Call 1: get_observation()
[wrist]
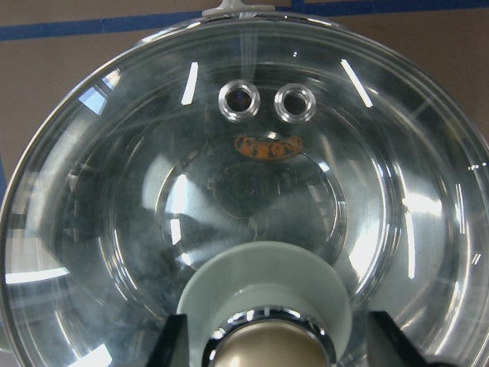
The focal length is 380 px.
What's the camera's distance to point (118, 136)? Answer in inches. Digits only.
7.4
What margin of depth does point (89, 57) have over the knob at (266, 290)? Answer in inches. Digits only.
5.8
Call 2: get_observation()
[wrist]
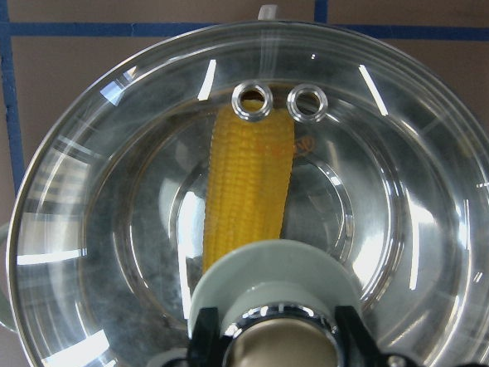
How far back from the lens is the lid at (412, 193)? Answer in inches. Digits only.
9.3
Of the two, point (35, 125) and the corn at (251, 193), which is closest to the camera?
corn at (251, 193)
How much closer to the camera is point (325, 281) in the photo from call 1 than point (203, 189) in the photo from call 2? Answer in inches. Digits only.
4.9
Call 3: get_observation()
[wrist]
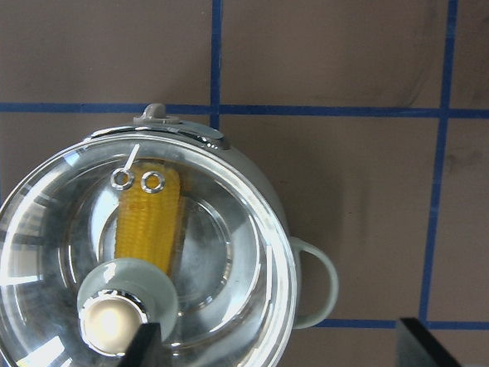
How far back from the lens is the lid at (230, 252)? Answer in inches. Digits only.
15.1
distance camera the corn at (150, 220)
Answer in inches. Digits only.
12.8
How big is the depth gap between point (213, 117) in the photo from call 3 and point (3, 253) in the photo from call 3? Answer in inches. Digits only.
4.6
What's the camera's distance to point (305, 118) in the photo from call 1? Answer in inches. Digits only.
9.3
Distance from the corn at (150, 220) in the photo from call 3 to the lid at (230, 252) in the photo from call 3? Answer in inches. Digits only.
3.8
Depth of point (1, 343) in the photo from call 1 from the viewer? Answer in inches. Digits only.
7.9
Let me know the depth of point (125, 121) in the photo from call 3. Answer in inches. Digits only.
16.2
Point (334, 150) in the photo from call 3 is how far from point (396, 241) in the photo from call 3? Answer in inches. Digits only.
4.9
